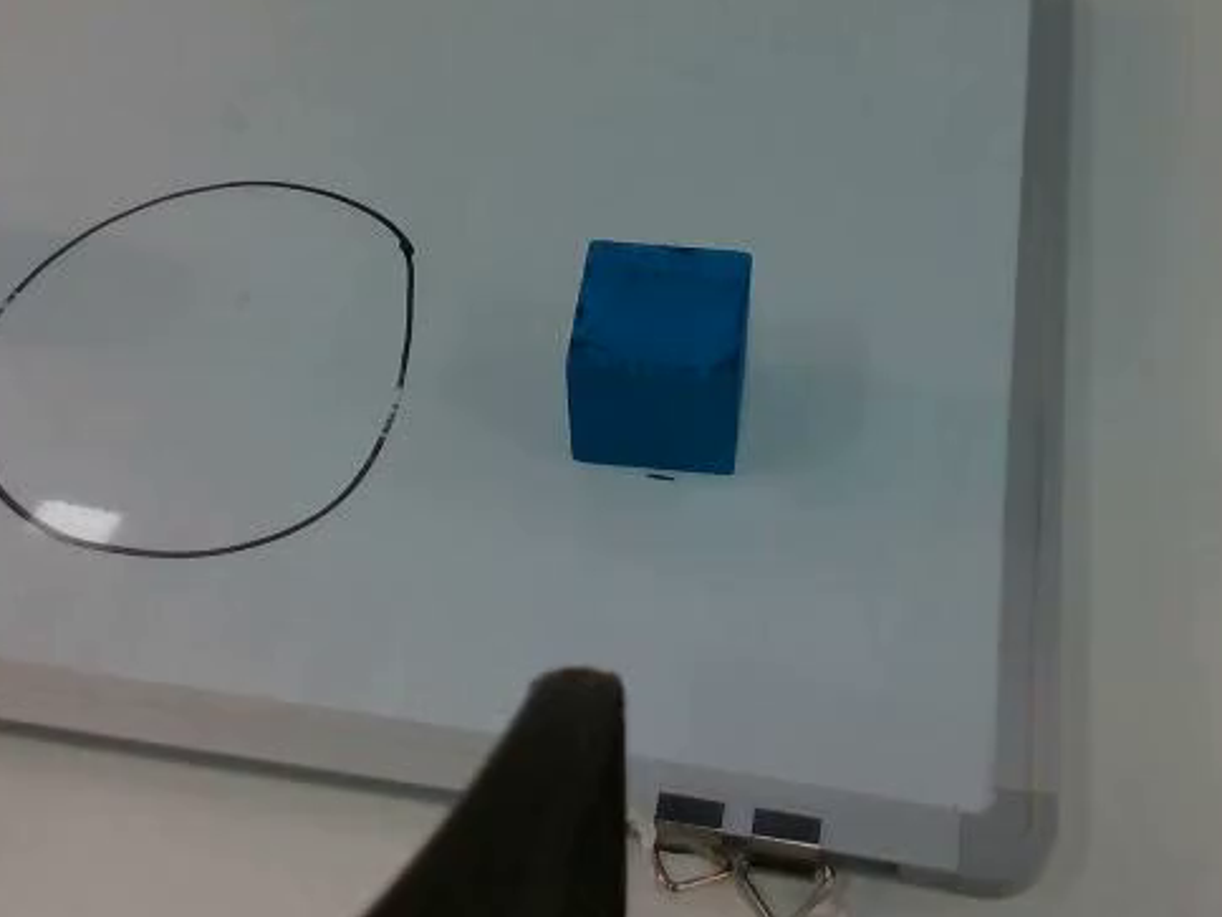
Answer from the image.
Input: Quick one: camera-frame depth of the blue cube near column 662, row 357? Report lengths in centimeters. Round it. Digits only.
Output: 43
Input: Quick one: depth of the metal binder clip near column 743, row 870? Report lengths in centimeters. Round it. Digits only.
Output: 39
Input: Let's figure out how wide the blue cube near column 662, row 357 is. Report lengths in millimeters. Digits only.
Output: 49
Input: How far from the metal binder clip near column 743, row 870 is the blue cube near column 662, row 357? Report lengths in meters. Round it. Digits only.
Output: 0.14
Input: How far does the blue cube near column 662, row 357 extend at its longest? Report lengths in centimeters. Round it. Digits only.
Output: 7
